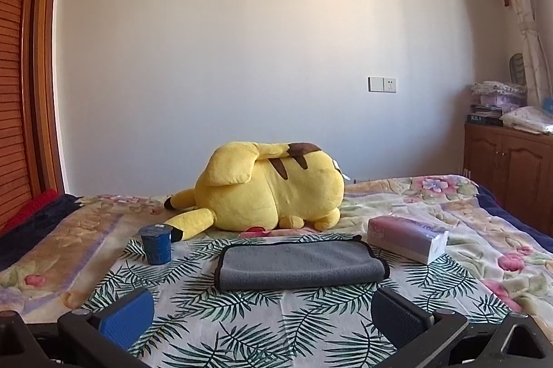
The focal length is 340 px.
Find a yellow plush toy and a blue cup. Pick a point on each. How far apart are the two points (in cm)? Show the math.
Yellow plush toy: pixel (267, 186), depth ≈ 83.7 cm
Blue cup: pixel (156, 234), depth ≈ 61.3 cm
Gap in the image plane ≈ 23.6 cm
Depth gap = 83.7 − 61.3 = 22.4 cm
Straight-line distance = √(gap in the image plane² + depth gap²) = √(23.6² + 22.4²) = 32.5 cm
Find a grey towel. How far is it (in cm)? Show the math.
Location: (323, 263)
Edges: (216, 269), (383, 260)
Apparent size = √((383 − 216)² + (269 − 260)²) = 167 px
True size ≈ 28.2 cm
Depth = focal length × true size ÷ apparent size = 340 × 28.2 ÷ 167 = 57.4 cm
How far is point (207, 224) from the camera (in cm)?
79.3
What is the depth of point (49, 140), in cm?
163.0
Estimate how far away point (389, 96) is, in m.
1.75
